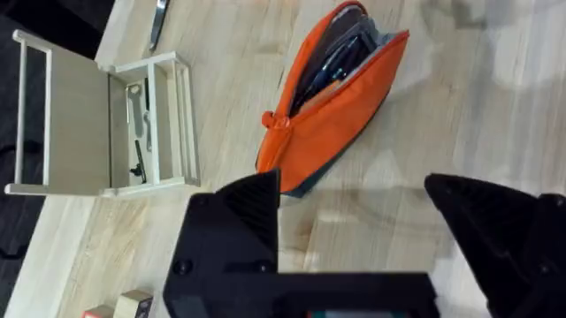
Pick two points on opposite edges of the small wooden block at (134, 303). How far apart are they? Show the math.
Actual size ≈ 3.9 cm
Edge pixels: (117, 303), (150, 303)
Size in pixels = 150 − 117 = 33 px
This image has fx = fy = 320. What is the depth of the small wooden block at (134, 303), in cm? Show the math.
Depth = focal length × actual size ÷ size in pixels = 320 × 3.9 ÷ 33 = 37.8 cm
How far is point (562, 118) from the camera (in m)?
0.356
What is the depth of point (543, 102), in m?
0.363
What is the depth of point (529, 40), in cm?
37.8
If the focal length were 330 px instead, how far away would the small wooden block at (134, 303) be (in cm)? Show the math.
Depth = focal length × actual size ÷ size in pixels = 330 × 3.9 ÷ 33 = 39.0 cm
